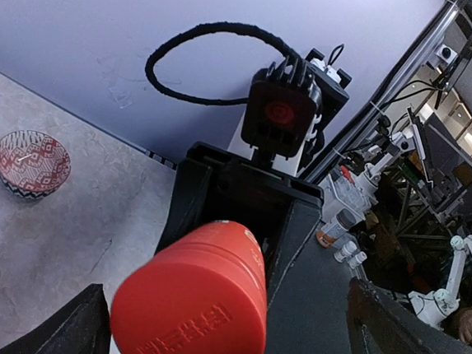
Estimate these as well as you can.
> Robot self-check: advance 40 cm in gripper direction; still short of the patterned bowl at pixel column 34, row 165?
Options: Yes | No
No
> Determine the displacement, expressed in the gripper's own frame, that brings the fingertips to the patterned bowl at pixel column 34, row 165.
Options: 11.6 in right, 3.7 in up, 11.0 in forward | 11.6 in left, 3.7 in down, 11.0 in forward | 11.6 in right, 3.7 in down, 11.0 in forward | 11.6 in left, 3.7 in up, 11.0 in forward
11.6 in left, 3.7 in down, 11.0 in forward
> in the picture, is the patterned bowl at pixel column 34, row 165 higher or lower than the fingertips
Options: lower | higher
higher
